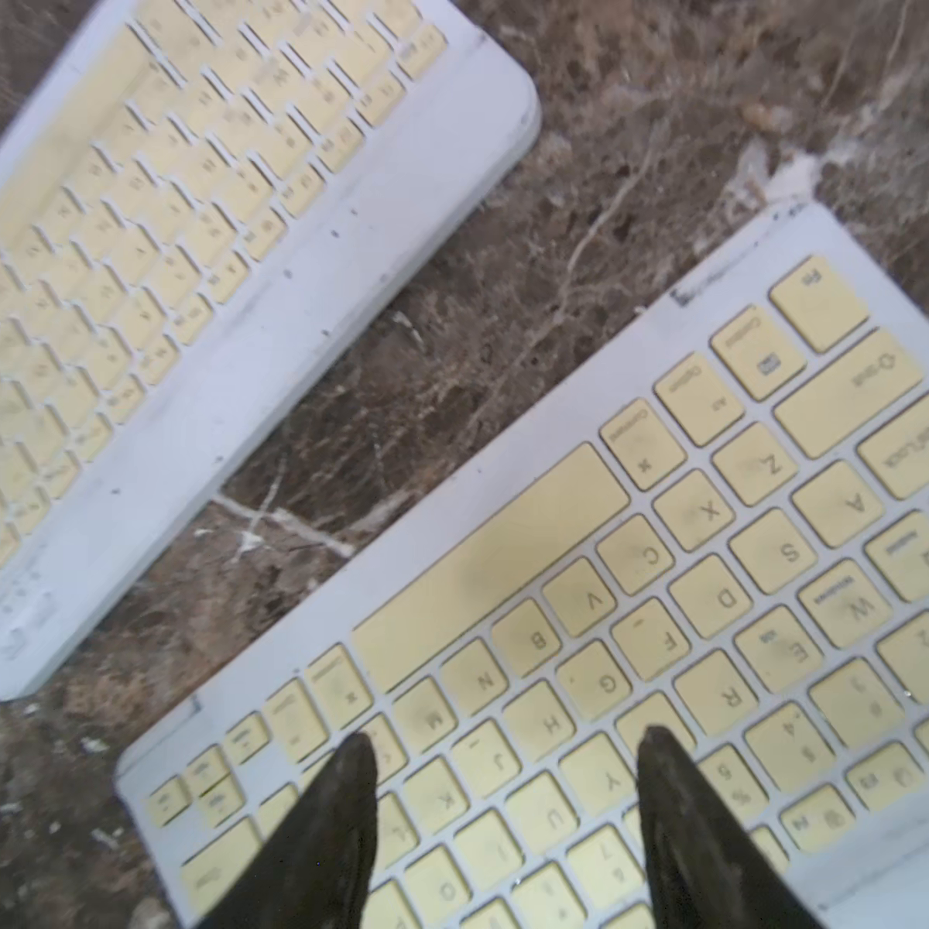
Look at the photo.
According to the camera on the gripper, do we move up or down to point at the keyboard near (769, 546)? Answer in JSON. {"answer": "up"}
How much lateral travel brings the tool tip in line with the keyboard near (769, 546) (m)? Answer in JSON. Use signs: + is left. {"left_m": -0.060}
What is the projected distance from the fingertips to the keyboard near (769, 546) along the approach direction (m)? Answer in JSON. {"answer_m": 0.036}
